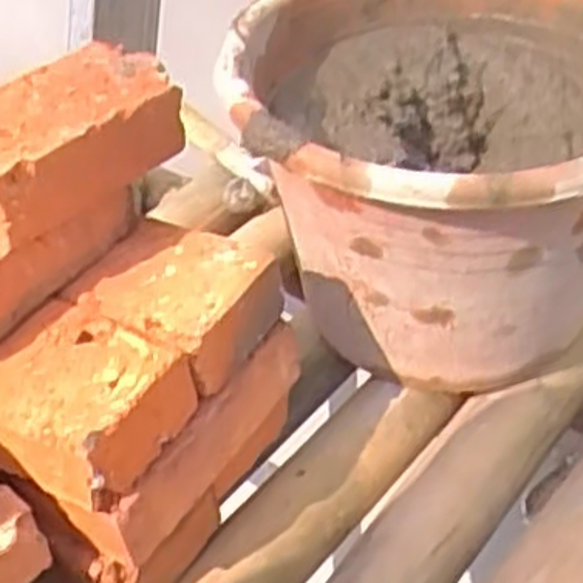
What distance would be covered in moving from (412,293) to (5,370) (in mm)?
223

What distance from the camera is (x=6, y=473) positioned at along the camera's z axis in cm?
48.5

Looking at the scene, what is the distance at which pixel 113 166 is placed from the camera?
1.682 ft

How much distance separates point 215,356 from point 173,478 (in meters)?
0.064

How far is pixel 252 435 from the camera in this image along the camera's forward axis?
55.0 cm

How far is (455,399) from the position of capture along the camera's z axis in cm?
63.9

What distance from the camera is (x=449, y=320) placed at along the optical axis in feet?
1.871

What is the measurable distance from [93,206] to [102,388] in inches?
4.04

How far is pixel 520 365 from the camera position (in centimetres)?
60.5

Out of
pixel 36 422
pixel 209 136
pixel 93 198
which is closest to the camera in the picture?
pixel 36 422

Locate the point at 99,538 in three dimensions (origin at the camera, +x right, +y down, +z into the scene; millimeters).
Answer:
(-93, 119, 481)

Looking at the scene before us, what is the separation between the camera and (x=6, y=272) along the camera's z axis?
0.486m

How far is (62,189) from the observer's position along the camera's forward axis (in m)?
0.488

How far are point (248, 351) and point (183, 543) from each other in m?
0.108

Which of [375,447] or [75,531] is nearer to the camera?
[75,531]

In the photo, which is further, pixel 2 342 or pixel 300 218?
pixel 300 218

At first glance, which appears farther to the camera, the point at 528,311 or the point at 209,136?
the point at 209,136

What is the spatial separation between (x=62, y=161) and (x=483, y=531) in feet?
1.045

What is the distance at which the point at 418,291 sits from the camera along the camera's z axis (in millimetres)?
556

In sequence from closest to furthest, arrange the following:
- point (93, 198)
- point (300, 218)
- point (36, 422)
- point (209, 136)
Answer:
point (36, 422) < point (93, 198) < point (300, 218) < point (209, 136)

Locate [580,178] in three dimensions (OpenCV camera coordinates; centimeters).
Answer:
(13.7, -5.3, 47.4)

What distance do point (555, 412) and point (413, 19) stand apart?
0.283 meters

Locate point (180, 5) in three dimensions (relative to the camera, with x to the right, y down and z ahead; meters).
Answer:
(-0.112, -0.287, 0.998)
